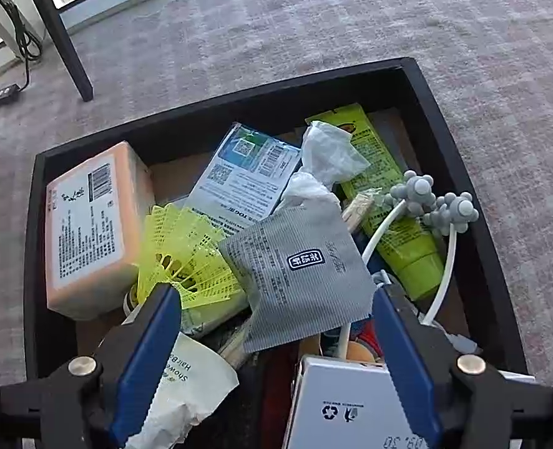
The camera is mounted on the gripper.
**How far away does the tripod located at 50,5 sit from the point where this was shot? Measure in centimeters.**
Approximately 27.6 centimeters

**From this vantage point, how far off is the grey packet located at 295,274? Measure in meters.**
Approximately 0.192 meters

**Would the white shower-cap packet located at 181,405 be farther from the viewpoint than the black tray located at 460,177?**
No

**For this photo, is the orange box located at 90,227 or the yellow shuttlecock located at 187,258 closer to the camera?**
The yellow shuttlecock

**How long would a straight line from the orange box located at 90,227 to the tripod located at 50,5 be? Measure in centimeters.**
Approximately 23.1 centimeters

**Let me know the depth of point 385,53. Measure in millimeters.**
Approximately 317 millimeters

